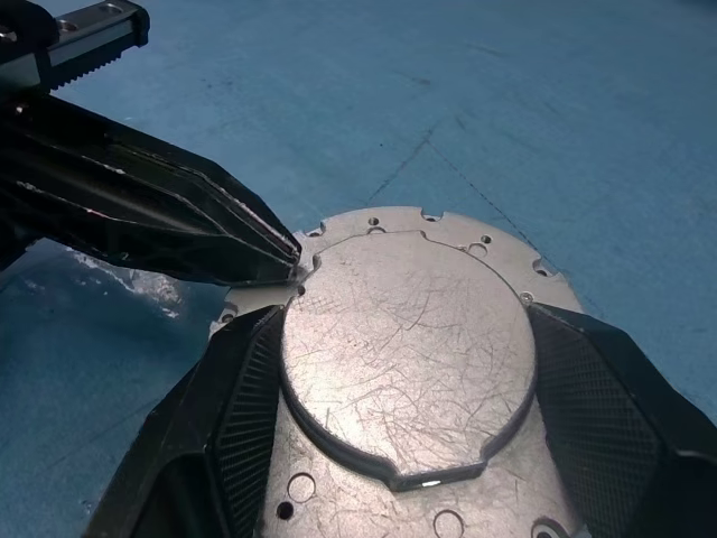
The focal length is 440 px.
the lid @ (409, 370) to point (453, 337) dist - 0.5 inches.
point (610, 400) to point (661, 323) dist - 3.8 inches.
point (453, 478) to point (354, 404) dist - 0.9 inches.
